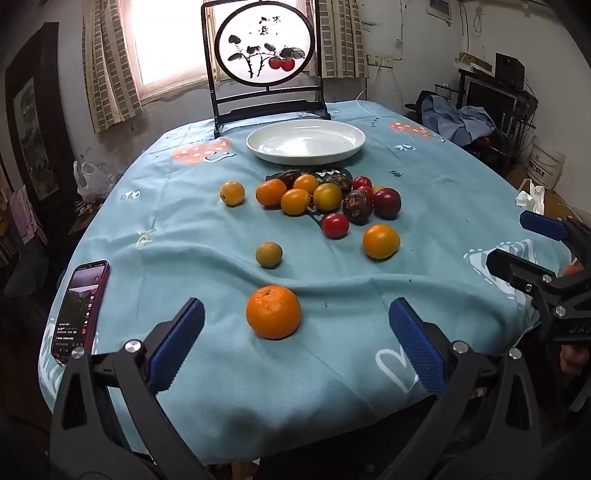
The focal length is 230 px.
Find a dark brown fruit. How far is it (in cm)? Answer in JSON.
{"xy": [358, 205], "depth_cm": 27.2}
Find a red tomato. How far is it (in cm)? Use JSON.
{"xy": [335, 224], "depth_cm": 25.8}
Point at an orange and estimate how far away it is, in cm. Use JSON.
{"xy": [273, 310], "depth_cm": 16.6}
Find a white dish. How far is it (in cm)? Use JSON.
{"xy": [306, 142], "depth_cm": 49.0}
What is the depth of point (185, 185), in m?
0.385
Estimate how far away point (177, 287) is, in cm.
22.5
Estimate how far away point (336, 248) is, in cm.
25.6
